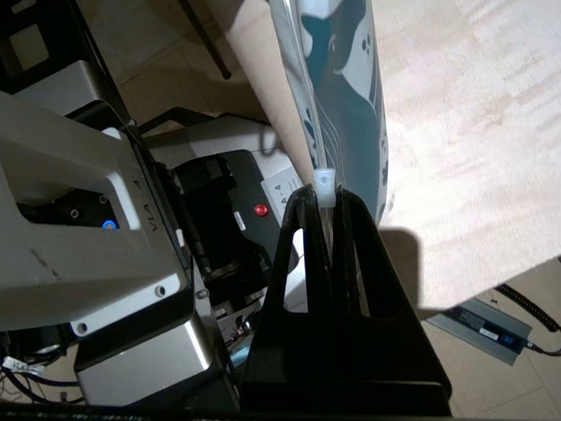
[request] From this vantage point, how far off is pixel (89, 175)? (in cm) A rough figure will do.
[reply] Roughly 35 centimeters.
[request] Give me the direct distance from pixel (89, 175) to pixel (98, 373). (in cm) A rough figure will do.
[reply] 20 centimeters or so.
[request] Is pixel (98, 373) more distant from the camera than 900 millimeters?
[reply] No.
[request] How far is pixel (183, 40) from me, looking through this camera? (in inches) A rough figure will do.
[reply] Roughly 45 inches.
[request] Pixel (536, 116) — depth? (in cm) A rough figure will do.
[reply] I'd estimate 21 centimeters.
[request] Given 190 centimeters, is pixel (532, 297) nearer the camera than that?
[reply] Yes.
